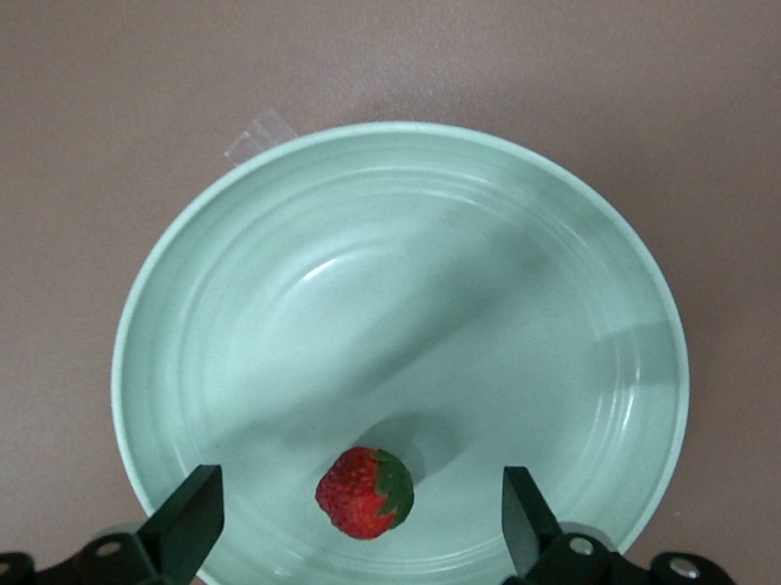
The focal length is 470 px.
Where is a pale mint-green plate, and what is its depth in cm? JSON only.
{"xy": [403, 243], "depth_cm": 16.9}
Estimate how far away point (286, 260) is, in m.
0.169
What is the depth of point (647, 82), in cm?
16.2
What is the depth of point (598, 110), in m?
0.164
